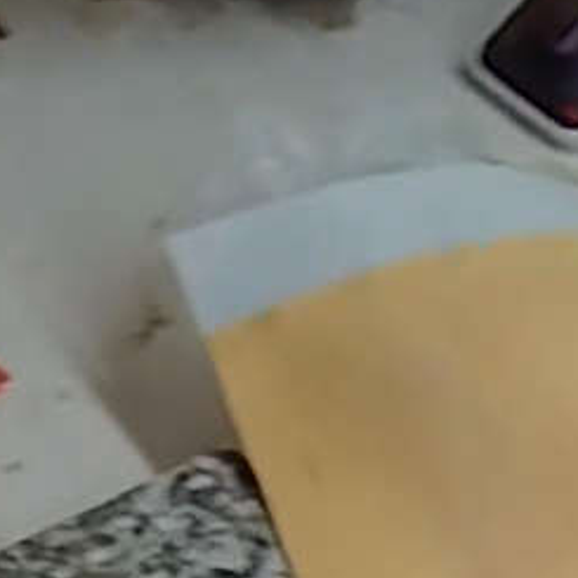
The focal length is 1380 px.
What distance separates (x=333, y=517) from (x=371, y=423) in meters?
0.032

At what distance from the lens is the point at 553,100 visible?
636mm

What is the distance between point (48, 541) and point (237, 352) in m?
0.090

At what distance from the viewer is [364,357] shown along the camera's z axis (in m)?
0.435

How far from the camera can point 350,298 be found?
45.2cm

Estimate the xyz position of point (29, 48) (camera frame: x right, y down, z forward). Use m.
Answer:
(-0.125, -0.115, 0.680)

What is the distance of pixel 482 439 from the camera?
1.374 feet

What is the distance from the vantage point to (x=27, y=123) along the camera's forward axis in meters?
0.669

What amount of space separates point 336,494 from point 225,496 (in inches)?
1.50

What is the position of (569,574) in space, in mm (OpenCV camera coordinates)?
(85, 86, 410)

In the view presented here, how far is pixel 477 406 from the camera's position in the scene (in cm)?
42.4

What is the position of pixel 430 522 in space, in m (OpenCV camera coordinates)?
(0.042, 0.070, 0.407)

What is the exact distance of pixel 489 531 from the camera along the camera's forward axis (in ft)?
1.334

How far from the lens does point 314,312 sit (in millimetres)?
455

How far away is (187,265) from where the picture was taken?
0.486 m
